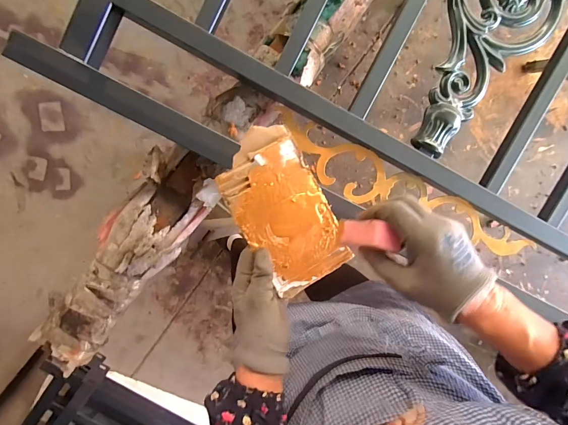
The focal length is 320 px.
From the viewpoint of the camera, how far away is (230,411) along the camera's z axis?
32.7 cm

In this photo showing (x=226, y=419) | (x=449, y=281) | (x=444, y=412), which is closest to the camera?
(x=444, y=412)

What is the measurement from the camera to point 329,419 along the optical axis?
348mm

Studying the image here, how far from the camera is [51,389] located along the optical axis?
3.774 ft

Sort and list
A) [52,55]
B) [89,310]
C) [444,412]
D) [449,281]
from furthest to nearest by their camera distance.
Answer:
[89,310] > [52,55] > [449,281] > [444,412]

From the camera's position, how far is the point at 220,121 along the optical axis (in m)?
0.507

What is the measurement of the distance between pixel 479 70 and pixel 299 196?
0.372 metres

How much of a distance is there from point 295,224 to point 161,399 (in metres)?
1.292

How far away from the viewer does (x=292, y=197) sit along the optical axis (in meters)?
0.389

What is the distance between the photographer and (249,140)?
0.374 metres

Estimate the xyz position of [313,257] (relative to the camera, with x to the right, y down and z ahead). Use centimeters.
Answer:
(3.7, 5.7, 40.7)

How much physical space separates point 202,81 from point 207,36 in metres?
0.811

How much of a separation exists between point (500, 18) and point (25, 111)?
1.451 m

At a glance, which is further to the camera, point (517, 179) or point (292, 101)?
point (517, 179)

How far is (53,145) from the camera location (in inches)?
46.64

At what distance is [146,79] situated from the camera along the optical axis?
1194mm

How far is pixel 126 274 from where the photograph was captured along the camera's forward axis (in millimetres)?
527

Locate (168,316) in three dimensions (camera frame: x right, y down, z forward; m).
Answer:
(-0.461, 0.416, 1.295)

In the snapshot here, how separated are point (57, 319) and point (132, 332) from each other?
0.859m

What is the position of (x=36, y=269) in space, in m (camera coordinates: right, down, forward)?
(-0.994, 0.229, 1.298)

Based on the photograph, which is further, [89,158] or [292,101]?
[89,158]

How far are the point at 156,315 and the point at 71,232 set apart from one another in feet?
1.554

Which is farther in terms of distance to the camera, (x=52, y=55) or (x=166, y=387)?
(x=166, y=387)
